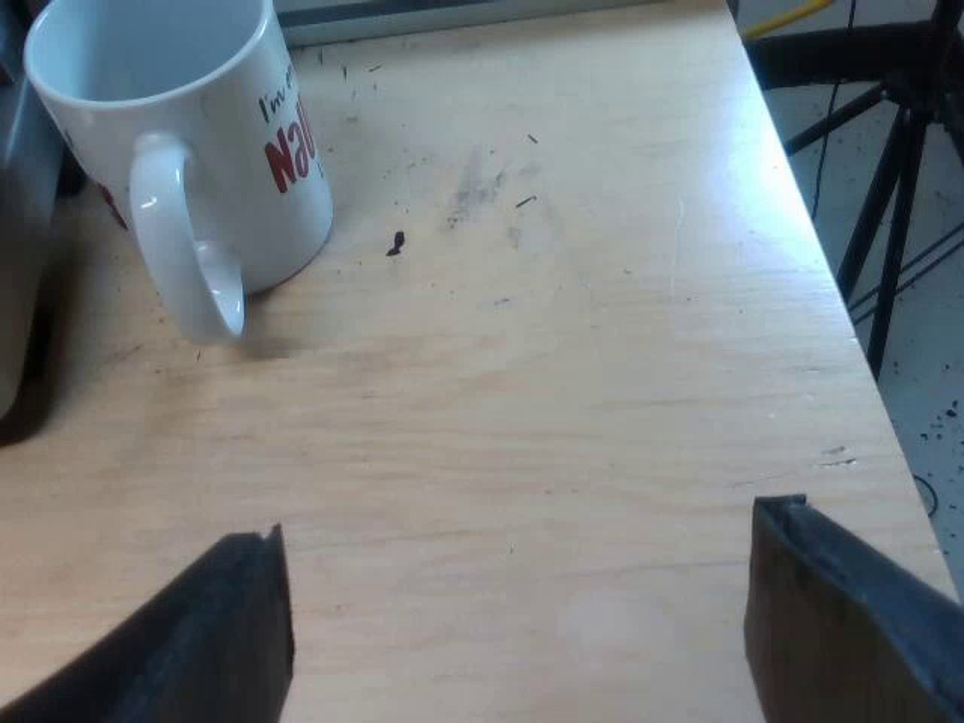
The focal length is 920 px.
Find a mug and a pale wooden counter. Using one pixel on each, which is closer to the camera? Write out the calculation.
Mug: pixel (166, 136), depth ≈ 29.2 cm
Pale wooden counter: pixel (543, 377), depth ≈ 32.8 cm
Depths: 29.2 < 32.8
Closer: mug
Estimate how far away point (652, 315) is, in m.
0.339
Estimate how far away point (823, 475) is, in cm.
29.8
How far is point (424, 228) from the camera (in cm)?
37.2
